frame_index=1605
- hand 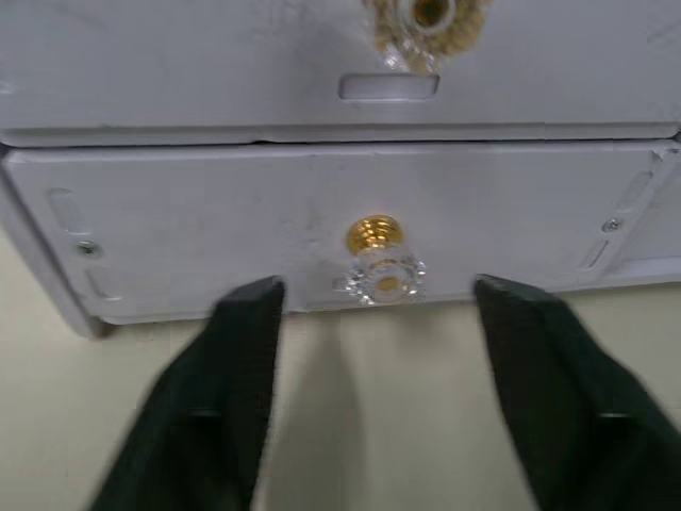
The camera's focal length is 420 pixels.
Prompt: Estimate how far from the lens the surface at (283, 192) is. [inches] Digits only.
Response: 3.8

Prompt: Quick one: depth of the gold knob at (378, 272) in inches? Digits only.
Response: 4.1

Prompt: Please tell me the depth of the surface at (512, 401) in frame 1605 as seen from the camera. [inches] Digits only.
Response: 3.0

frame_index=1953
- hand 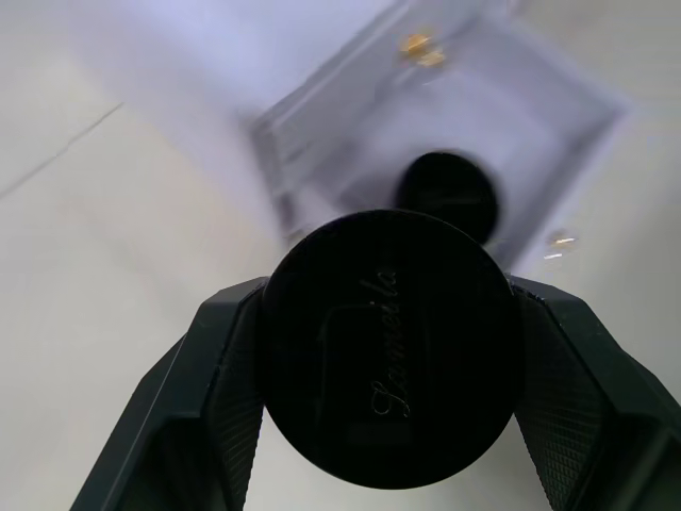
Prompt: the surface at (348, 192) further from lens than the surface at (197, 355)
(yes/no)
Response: yes

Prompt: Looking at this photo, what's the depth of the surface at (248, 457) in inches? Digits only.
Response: 3.0

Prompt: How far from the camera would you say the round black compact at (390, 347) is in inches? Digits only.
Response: 3.2

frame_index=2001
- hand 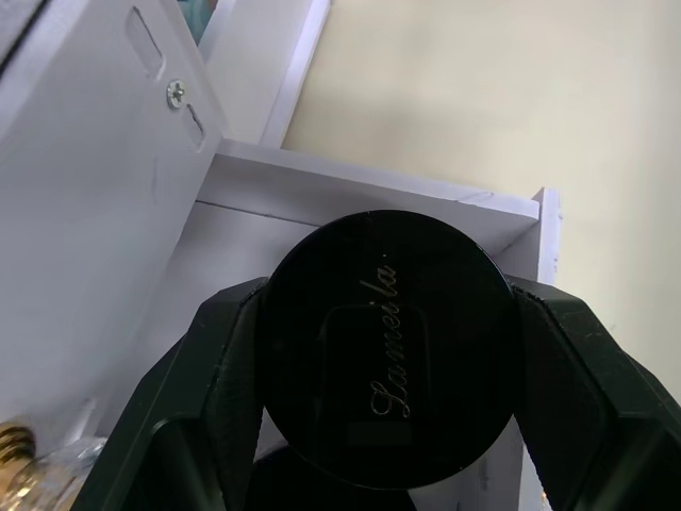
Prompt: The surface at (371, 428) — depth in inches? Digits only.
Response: 3.1

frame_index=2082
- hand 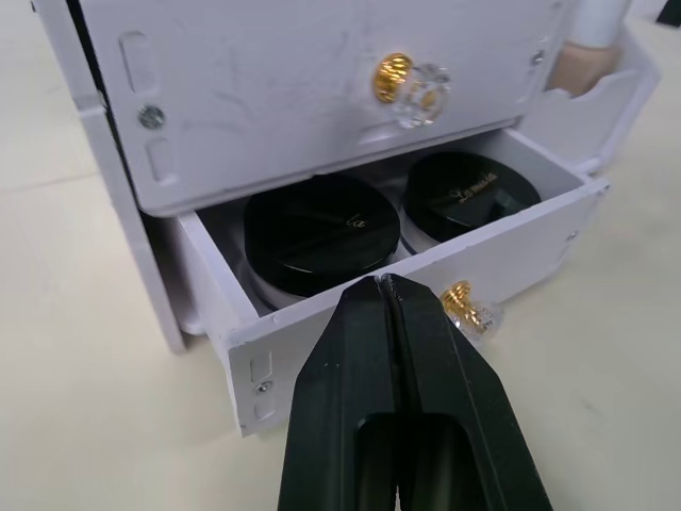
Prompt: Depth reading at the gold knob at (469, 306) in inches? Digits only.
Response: 5.3

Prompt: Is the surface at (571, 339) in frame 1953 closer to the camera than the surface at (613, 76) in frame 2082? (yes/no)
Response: yes

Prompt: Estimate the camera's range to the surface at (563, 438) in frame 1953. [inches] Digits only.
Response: 2.6

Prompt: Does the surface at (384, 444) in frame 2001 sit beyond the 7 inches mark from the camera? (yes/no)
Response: no

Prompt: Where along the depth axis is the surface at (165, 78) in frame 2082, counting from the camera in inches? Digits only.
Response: 3.7

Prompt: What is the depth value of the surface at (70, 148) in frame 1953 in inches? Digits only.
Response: 10.0

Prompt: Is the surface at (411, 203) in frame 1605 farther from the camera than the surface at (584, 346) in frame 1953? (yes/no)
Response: yes

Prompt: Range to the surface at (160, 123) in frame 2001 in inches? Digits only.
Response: 3.4

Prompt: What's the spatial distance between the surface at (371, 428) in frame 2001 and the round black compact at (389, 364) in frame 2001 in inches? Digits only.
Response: 0.5

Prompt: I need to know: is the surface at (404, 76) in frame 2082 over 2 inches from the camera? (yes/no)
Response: yes

